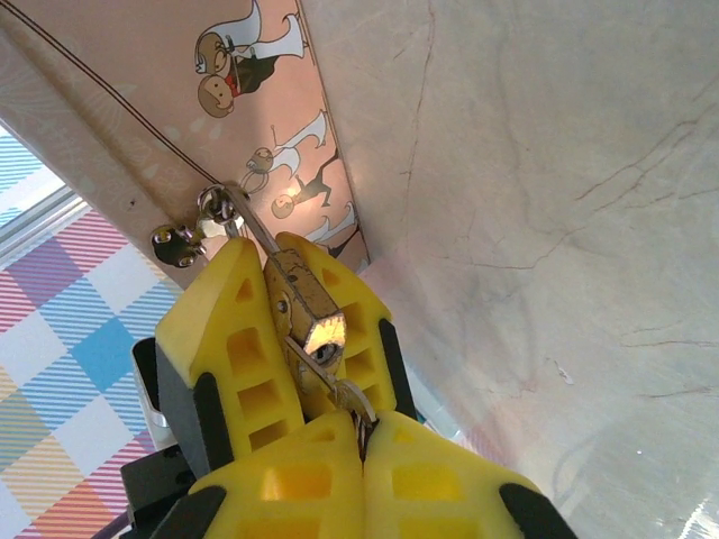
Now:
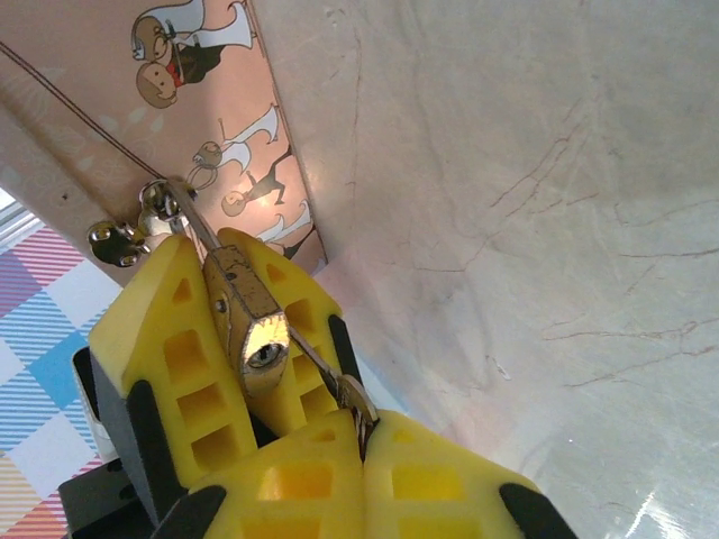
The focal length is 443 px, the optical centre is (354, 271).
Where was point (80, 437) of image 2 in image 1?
[119, 419]
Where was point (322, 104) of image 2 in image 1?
[382, 88]
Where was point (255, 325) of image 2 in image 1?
[317, 325]
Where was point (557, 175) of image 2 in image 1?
[672, 164]
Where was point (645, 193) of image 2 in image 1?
out of view
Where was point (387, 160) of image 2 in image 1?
[452, 147]
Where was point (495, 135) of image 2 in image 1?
[595, 118]
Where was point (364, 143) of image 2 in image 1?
[427, 129]
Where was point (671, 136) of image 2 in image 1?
out of view
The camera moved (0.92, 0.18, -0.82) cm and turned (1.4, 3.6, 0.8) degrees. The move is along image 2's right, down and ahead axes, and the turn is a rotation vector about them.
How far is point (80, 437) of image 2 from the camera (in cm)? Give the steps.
In image 1: (119, 419)
Lens distortion: small
Corrected for the turn = (119, 419) rotated by (-1.4, -3.6, -0.8) degrees = (82, 440)
Parallax in y = 440 − 437 = 3 px, too small to triangulate
Depth ≈ 65.9 cm
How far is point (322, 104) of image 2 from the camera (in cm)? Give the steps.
In image 1: (382, 88)
Lens distortion: small
Corrected for the turn = (382, 88) rotated by (-1.4, -3.6, -0.8) degrees = (352, 101)
Parallax in x = 352 − 322 = 30 px
Pixels from centre = 352 − 354 = -2 px
Depth = (focal length × move right − pixels from centre × move ahead) / parallax = (443 × 0.92 − (-2) × (-0.82)) / 30 = (407.56 − 1.64) / 30 = 405.92 / 30 = 13.5 cm
